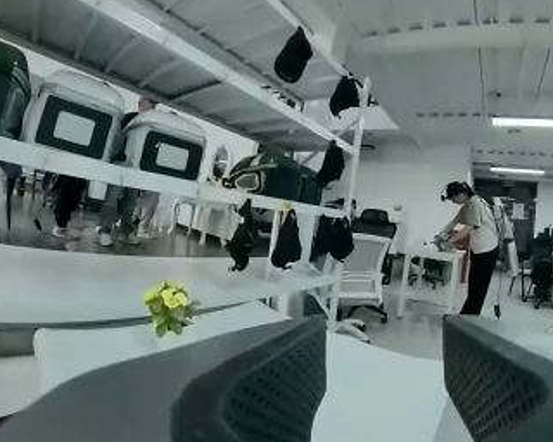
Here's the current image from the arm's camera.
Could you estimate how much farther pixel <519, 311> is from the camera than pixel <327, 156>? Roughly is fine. 93 cm
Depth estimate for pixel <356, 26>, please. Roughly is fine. 214 cm
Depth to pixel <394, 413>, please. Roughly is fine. 40 cm
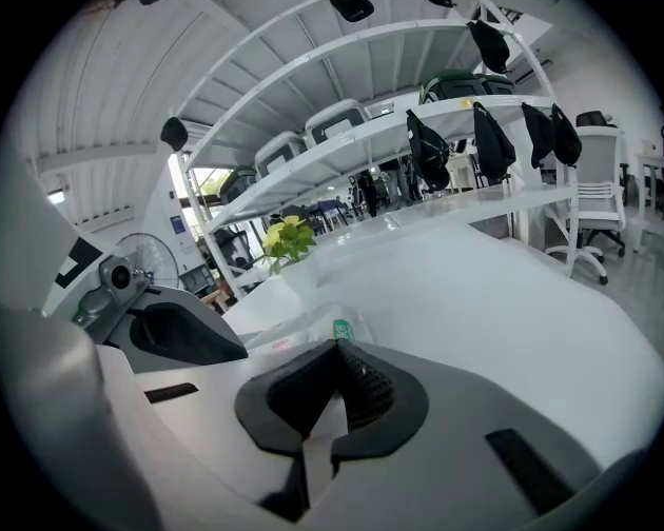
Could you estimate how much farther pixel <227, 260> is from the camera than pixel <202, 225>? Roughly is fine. 72 cm
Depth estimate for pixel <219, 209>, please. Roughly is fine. 455 cm
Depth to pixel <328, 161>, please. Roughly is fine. 65 cm
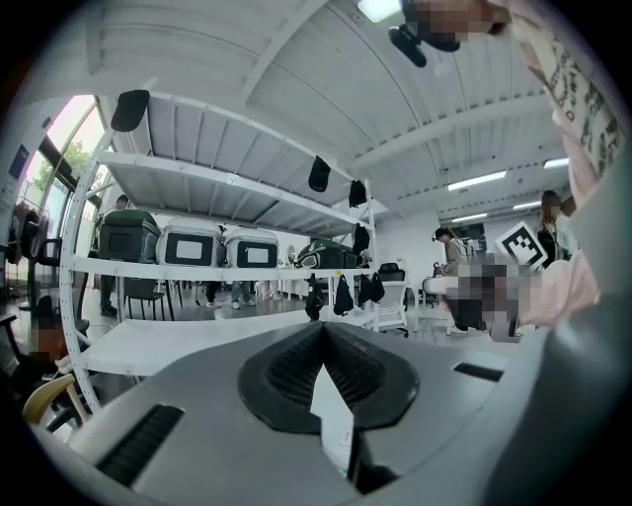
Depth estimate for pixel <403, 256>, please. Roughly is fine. 432 cm
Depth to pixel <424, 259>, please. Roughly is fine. 392 cm
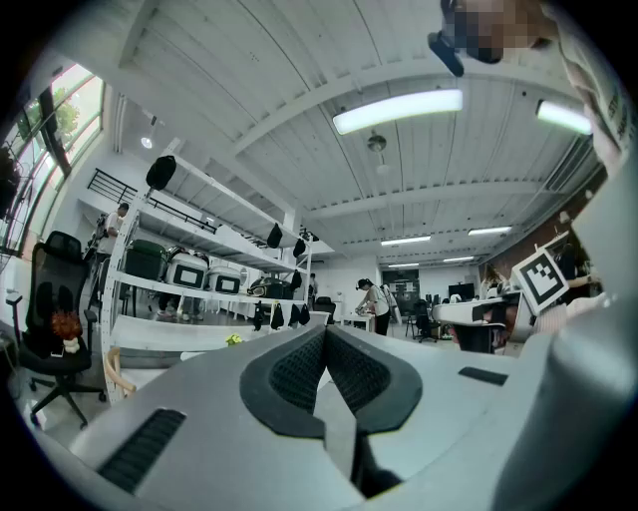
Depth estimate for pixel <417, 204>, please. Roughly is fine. 263 cm
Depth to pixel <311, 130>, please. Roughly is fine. 151 cm
